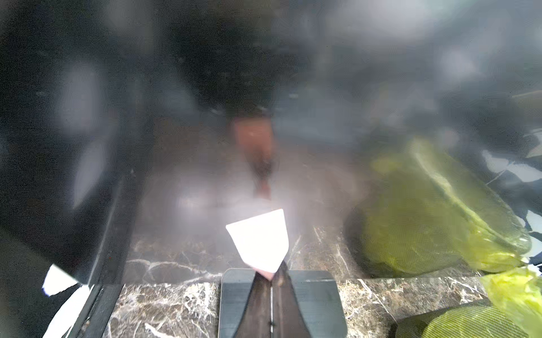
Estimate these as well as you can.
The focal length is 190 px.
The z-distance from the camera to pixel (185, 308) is 313 mm.
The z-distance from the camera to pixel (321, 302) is 391 mm.
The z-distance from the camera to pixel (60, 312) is 232 mm.
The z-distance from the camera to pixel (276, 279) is 79 mm.
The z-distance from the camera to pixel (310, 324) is 361 mm.
